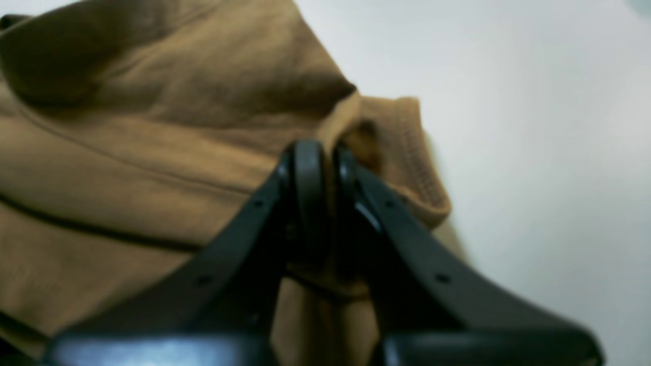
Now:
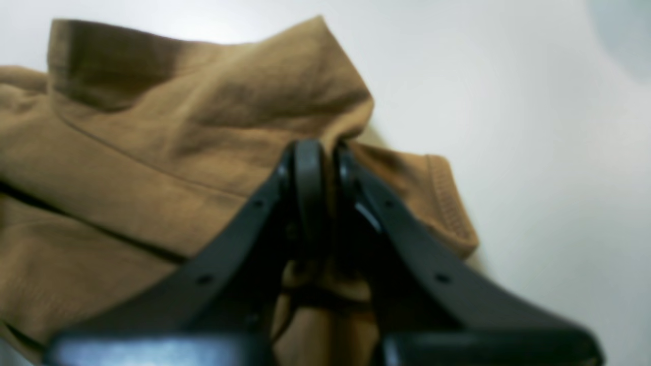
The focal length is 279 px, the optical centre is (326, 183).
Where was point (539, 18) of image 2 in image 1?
out of view
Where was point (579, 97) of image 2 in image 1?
[593, 16]
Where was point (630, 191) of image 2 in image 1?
[645, 111]
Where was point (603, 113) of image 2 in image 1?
[617, 32]
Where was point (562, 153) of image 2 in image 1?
[575, 72]
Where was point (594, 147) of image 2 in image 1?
[608, 66]
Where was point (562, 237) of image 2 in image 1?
[574, 155]
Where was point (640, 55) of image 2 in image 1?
out of view
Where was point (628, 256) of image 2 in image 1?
[643, 175]
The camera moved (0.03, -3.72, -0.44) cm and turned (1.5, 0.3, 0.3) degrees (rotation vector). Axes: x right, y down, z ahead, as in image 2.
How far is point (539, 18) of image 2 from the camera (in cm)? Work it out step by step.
Same point in image 1: out of view, so can't triangulate
Depth ≈ 16.0 cm
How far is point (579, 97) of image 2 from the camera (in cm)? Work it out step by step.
Same point in image 1: (593, 16)
Lens distortion: small
Without the rotation = (593, 16) rotated by (-1.5, -0.3, -0.3) degrees = (585, 25)
Disparity in y = 25 - 97 = -72 px
Pixels from centre = 25 - 183 = -158 px
Depth = (focal length · move down - pixels from centre · move ahead) / disparity = (279 · (-3.72) - (-158) · (-0.44)) / (-72) = (-1037.88 - 69.52) / (-72) = -1107.4 / (-72) = 15.4 cm
